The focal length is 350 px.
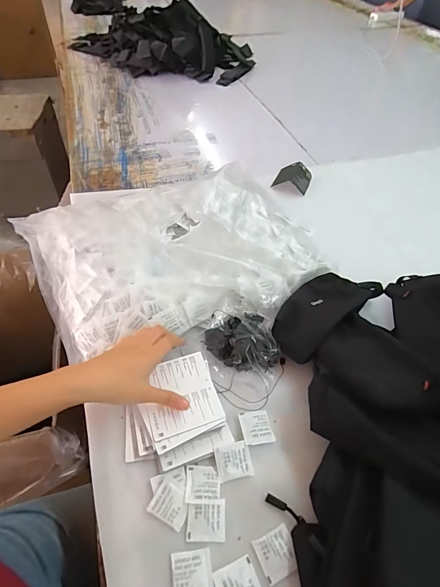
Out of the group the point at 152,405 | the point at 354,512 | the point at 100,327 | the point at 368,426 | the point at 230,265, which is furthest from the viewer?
the point at 230,265

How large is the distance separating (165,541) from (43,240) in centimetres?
48.4

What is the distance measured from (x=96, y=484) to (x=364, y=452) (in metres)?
0.302

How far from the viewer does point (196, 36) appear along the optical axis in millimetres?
1263

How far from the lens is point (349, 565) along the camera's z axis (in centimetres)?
31.2

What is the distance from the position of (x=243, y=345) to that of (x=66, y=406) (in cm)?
23.6

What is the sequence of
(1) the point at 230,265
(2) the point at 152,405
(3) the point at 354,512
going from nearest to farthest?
(3) the point at 354,512
(2) the point at 152,405
(1) the point at 230,265

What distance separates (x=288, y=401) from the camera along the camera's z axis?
18.96 inches

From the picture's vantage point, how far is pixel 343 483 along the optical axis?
0.371 metres

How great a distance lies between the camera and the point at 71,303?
0.518 m

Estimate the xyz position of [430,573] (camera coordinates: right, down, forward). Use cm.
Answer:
(16.6, 22.1, 27.8)

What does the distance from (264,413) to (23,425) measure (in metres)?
0.280

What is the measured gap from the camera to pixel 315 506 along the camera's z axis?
1.238 ft

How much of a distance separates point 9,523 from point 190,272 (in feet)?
1.301

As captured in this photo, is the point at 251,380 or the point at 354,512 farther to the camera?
the point at 251,380

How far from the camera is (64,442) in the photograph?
63.0 centimetres

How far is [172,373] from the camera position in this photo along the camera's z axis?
18.75 inches

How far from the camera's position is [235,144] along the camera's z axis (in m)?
1.109

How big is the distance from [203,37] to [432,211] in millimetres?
1055

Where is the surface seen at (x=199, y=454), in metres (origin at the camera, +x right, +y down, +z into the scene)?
(-0.024, 0.192, 0.420)

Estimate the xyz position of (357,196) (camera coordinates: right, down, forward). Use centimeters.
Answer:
(30.9, -21.9, 79.1)

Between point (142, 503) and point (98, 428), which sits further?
point (98, 428)

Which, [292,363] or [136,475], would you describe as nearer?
[136,475]
